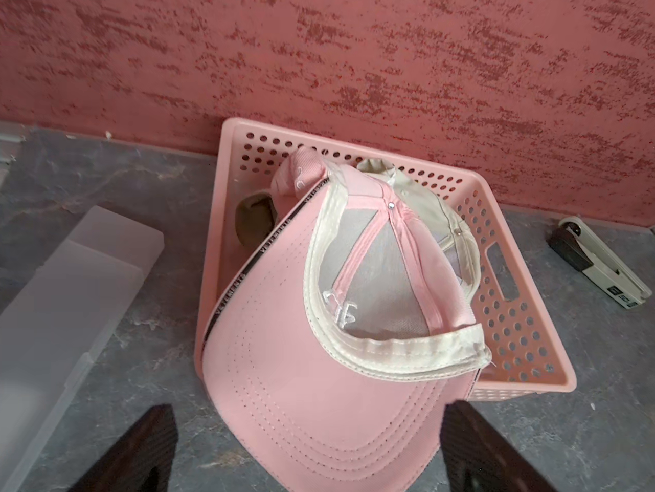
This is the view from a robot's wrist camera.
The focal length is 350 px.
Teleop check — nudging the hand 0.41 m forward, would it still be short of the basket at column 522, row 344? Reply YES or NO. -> NO
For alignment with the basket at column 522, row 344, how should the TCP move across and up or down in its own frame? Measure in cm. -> Right: 22.6 cm; down: 18.3 cm
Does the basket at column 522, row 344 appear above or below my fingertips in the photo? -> Above
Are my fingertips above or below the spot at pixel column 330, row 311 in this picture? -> Below
